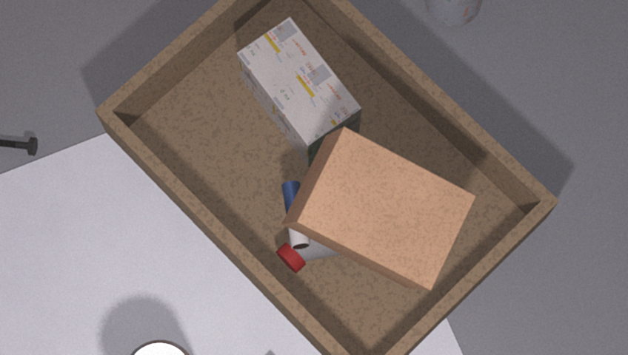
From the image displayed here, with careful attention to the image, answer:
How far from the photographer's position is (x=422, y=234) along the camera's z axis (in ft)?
3.722

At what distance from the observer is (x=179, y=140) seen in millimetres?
1304

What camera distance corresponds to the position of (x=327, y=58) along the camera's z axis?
132.8 centimetres

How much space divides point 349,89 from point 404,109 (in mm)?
61

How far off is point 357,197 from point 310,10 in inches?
11.58

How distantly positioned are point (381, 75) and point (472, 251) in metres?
0.207

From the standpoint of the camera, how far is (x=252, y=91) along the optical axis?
130.7 cm

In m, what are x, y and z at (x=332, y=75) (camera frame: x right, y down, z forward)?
(0.018, -0.100, 1.238)

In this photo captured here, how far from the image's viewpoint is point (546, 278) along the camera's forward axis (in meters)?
1.270

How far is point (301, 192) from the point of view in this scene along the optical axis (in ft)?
3.889

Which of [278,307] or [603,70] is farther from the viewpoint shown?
[603,70]

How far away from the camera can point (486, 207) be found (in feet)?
4.213

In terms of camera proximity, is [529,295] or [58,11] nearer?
[529,295]

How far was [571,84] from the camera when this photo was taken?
1324 millimetres

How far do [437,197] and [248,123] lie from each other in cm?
25.8

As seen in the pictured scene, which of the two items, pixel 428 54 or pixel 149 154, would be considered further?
pixel 428 54

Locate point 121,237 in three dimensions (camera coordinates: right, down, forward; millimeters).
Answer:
(-195, 61, 1280)
